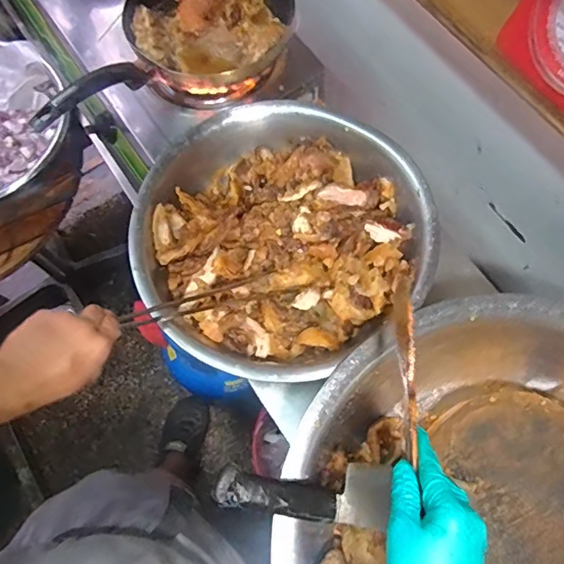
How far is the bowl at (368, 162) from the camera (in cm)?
71.9
